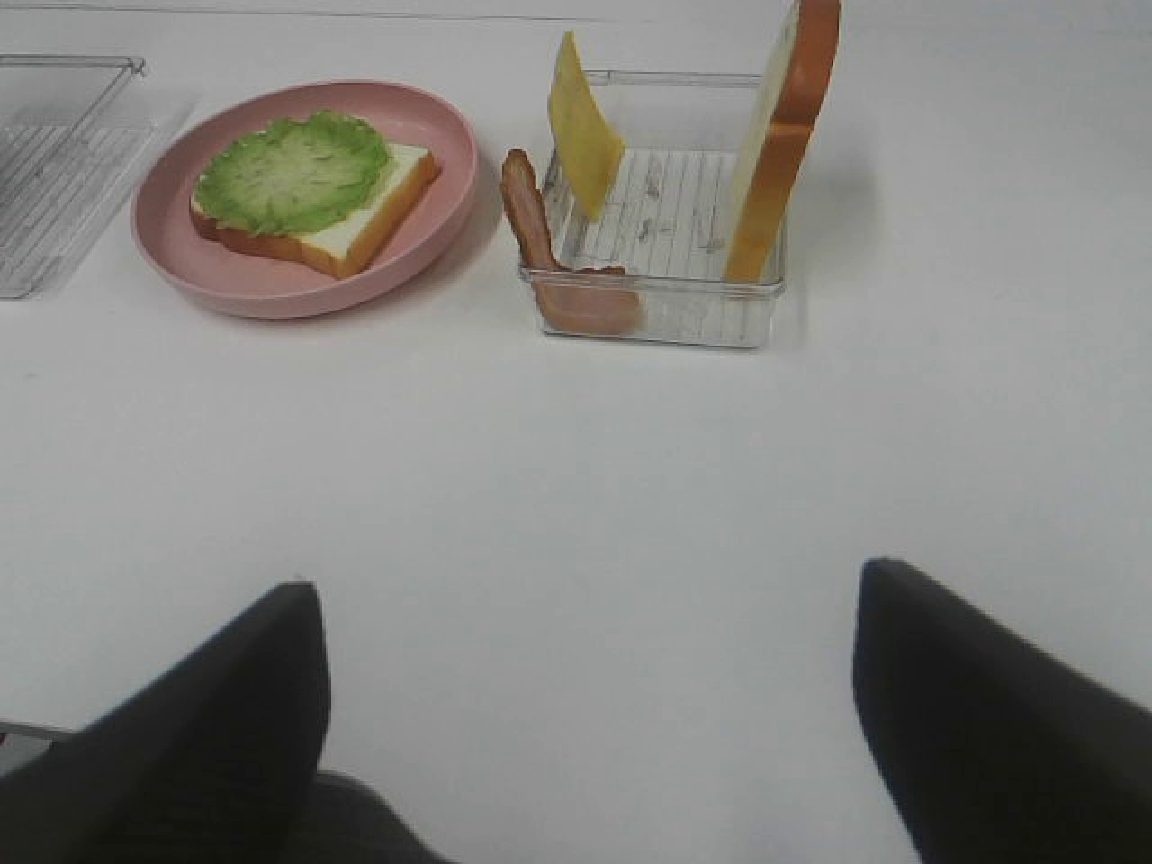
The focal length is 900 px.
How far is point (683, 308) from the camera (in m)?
0.448
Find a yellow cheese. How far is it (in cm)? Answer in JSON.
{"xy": [589, 152], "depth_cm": 54.0}
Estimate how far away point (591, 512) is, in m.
0.410
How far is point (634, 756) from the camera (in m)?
0.339
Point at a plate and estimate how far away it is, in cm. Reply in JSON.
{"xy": [234, 283], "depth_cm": 51.6}
